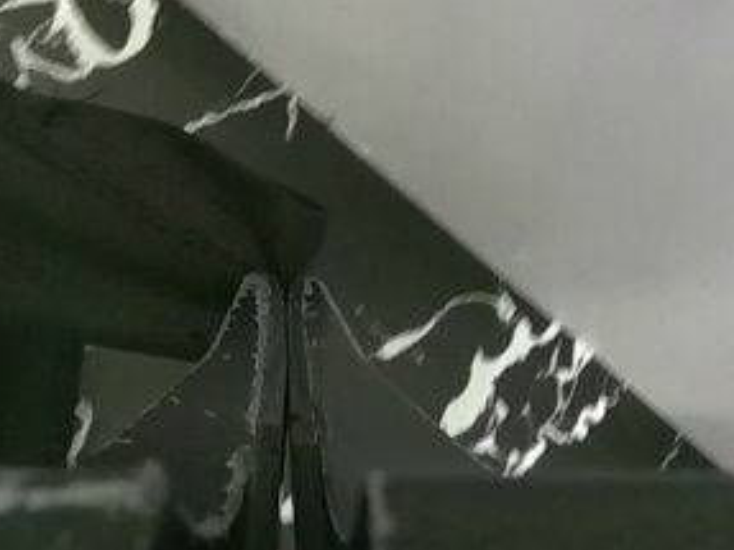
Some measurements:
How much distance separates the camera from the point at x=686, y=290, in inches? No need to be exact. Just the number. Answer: 9
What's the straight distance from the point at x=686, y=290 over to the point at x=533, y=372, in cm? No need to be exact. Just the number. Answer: 5
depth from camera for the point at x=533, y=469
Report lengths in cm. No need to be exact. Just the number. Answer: 26
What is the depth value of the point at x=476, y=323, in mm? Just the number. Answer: 255
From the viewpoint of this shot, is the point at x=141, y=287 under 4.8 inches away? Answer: No.
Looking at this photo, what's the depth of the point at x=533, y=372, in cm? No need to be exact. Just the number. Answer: 26
